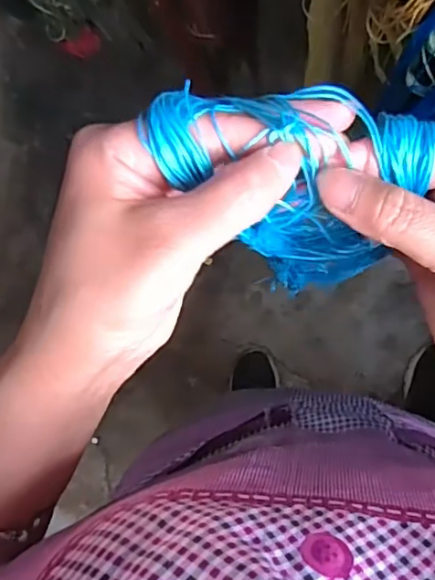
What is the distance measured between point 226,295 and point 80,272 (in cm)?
101.9

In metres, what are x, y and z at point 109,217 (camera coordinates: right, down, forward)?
(-0.038, -0.026, 0.221)

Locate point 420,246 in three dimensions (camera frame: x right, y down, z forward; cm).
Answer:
(7.6, -1.6, 21.6)

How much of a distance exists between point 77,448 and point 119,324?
0.083 m

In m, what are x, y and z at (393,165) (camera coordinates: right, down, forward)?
(0.072, -0.051, 0.238)

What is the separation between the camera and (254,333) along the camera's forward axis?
1.281 meters

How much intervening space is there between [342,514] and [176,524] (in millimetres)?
60

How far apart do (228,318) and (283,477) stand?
1.003 meters

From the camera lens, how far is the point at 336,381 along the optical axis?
49.73 inches

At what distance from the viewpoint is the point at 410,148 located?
0.779 feet

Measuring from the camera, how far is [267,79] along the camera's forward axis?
83.4 cm

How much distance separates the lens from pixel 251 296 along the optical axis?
1273 millimetres

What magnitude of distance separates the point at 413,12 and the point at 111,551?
291 mm

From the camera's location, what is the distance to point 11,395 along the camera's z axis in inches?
9.38

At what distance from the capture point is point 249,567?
184 millimetres

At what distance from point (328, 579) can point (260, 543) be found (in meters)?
0.025

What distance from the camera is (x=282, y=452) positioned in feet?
0.937

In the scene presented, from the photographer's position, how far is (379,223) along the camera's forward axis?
0.218 metres
